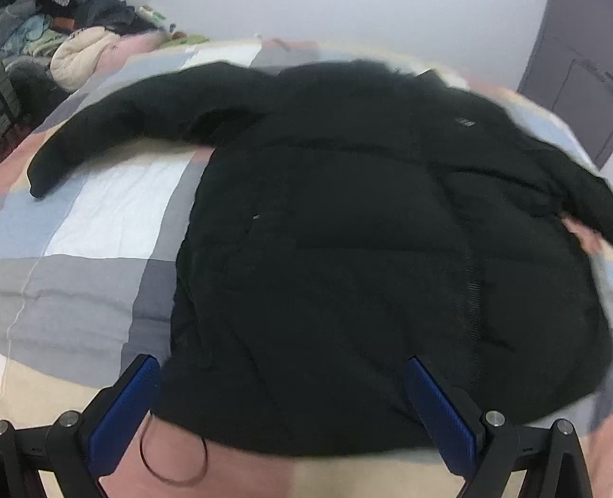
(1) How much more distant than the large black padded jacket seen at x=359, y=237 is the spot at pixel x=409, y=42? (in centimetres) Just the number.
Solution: 112.8
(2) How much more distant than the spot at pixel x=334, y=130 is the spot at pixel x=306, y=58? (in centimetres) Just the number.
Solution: 25.2
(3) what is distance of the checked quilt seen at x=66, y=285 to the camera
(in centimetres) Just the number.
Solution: 24.2
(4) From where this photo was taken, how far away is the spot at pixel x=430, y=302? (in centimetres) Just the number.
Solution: 20.5
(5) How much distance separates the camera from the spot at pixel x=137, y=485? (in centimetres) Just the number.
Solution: 14.8
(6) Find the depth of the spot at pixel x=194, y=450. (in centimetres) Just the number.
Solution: 17.6
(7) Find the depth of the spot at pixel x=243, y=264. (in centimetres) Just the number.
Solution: 22.4
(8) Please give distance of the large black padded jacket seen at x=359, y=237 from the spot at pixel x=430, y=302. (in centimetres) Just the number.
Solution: 7.9
